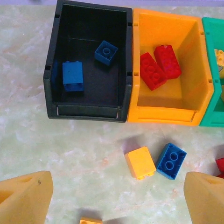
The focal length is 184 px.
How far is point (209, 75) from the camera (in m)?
0.275
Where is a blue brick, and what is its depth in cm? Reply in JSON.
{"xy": [171, 161], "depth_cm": 29.1}
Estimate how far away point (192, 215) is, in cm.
8.5
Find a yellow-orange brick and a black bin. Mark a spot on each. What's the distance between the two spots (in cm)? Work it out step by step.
Yellow-orange brick: pixel (140, 162), depth ~ 26.9 cm
Black bin: pixel (87, 111), depth ~ 27.7 cm
Offset across the image ~ 10.9 cm
Depth offset = 27.7 - 26.9 = 0.8 cm
Total distance = sqrt(offset across the image**2 + depth offset**2) = sqrt(10.9**2 + 0.8**2) = 10.9 cm
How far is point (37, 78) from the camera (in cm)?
32.4
